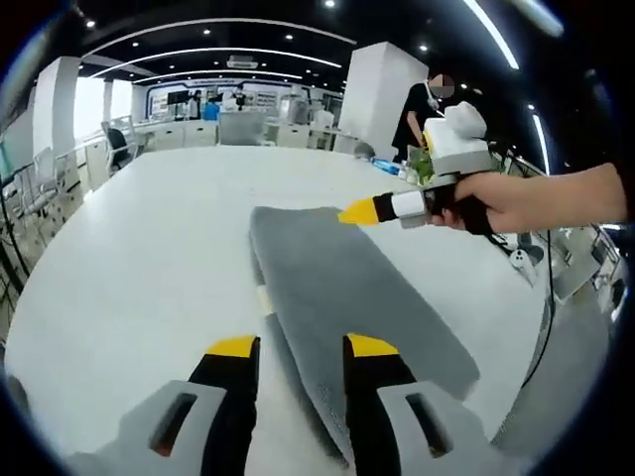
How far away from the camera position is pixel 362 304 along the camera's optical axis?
228 millimetres

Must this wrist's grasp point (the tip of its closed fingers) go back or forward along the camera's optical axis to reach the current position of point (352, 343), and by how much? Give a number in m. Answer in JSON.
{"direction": "back", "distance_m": 0.028}

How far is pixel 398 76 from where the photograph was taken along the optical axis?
2.438 metres

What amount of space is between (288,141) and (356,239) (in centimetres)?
252.8

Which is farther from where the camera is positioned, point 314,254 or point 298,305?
point 314,254

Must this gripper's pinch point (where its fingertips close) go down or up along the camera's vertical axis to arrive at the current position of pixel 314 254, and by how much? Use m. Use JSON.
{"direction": "up", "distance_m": 0.032}

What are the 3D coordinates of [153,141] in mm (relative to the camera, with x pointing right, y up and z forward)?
(-1971, 1253, 1863)

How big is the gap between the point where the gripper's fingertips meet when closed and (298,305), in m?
0.090

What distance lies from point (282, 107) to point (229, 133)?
188.1cm

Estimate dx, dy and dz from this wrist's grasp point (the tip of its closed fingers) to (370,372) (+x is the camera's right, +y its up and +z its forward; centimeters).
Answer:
(2.7, -0.4, -5.2)

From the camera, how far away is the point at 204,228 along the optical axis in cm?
30.5

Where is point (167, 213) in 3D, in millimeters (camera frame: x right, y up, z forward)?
(-265, 51, 322)

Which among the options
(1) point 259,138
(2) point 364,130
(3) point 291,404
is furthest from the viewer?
(2) point 364,130

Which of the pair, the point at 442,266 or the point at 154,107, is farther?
the point at 154,107

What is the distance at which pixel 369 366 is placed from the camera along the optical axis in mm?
77

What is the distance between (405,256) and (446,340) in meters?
0.171

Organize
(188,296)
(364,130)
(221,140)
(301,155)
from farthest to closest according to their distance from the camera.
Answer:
(364,130)
(221,140)
(301,155)
(188,296)

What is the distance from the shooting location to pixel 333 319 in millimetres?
204

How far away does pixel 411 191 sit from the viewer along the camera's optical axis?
0.611 feet

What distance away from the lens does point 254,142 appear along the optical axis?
2.184 m

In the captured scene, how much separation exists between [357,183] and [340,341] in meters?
0.542

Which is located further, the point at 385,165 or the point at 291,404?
the point at 385,165

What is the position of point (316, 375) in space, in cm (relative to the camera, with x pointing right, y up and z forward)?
(0.5, -11.1, 14.9)

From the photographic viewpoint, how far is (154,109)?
3.777 m

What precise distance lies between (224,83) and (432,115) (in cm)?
578.9

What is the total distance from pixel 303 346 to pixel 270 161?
2.188 feet

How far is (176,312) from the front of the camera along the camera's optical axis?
17.6 centimetres
